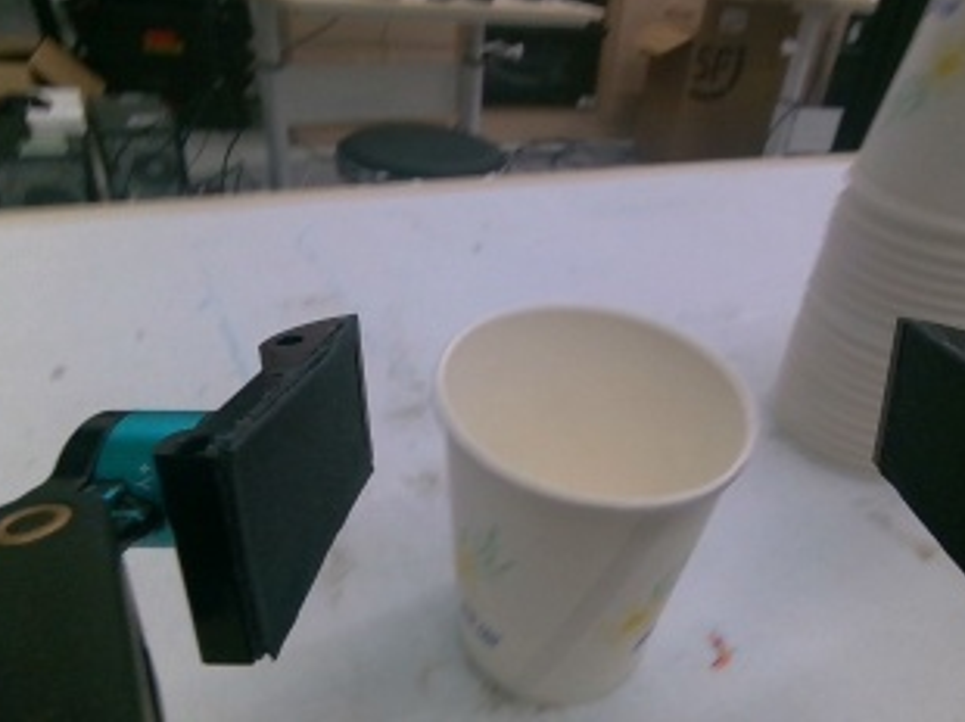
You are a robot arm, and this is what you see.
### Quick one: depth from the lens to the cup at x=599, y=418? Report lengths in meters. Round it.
0.17 meters.

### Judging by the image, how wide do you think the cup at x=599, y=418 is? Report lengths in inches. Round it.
2 inches.

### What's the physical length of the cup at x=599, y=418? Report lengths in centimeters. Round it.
9 centimeters.

